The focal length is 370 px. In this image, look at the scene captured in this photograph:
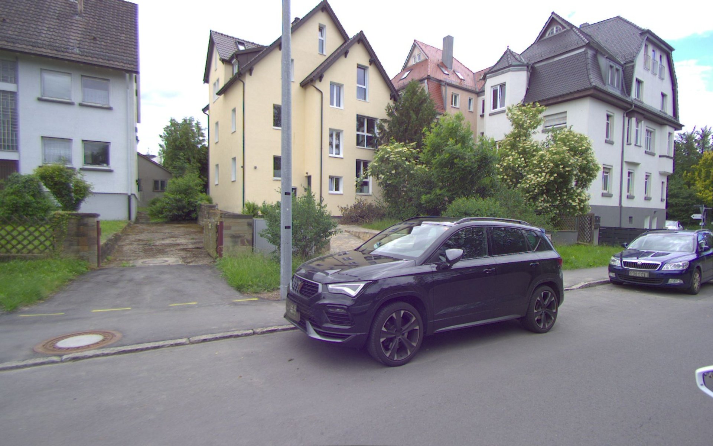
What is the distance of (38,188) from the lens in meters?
12.9

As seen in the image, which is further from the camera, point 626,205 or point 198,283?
point 626,205

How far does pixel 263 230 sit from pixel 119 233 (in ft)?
22.8

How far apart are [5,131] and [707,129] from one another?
6272cm

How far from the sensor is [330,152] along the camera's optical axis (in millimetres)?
22941

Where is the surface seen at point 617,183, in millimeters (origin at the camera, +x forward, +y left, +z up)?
(25313, -17883, 2787)

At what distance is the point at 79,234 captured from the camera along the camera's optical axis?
895 centimetres

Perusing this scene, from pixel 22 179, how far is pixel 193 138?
1982cm

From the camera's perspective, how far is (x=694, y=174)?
41.2 meters

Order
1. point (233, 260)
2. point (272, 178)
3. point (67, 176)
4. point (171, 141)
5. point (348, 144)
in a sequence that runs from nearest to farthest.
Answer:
point (233, 260) → point (67, 176) → point (272, 178) → point (348, 144) → point (171, 141)

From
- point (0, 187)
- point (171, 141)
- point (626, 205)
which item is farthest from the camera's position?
point (171, 141)

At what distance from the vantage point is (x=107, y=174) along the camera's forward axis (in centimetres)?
1721

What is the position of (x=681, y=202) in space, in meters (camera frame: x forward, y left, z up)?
(40.80, -36.00, 2.54)

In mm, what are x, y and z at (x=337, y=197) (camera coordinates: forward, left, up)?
(23444, 1378, 1756)

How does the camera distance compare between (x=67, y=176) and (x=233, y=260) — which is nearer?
(x=233, y=260)

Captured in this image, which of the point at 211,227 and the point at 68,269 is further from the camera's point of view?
the point at 211,227

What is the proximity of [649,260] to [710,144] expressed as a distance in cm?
4735

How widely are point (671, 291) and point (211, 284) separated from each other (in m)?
10.0

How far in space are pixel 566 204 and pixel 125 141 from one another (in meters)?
22.1

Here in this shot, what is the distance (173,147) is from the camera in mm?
31071

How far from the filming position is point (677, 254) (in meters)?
8.61

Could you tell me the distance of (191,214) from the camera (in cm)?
1968

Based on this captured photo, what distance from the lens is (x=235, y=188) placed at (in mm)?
22944
